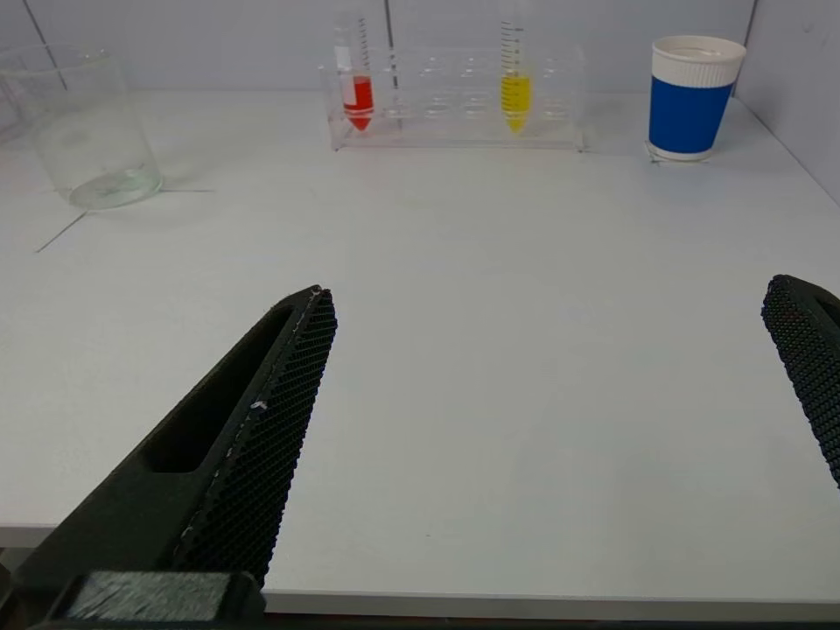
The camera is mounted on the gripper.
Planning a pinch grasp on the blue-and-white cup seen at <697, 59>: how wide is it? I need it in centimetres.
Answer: About 6.3 cm.
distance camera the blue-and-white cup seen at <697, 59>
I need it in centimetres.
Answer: About 45.5 cm.
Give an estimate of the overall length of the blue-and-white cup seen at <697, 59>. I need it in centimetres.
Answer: About 11.0 cm.
